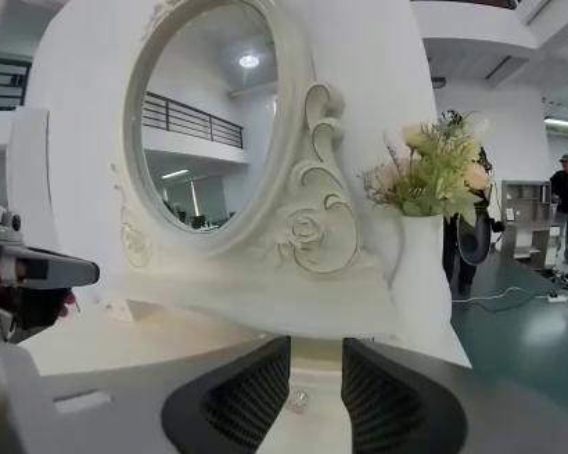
Camera distance of the knob @ (299,402)? In cm, please. Digits only.
20.1
Need the camera-distance difference: the surface at (205,248) minus the surface at (356,187). In cm, please. Digits only.
12.0
Guess how far the surface at (139,193) is from the lens. In cm, please. Digits only.
52.5
I'd like to know the distance between the knob @ (299,402) and the surface at (438,97). In cm, please. Digits only.
368.8
Estimate depth: the surface at (492,265). In cm, please. Digits only.
217.0
i need the depth for the surface at (457,105)
In cm, please. Digits only.
219.1
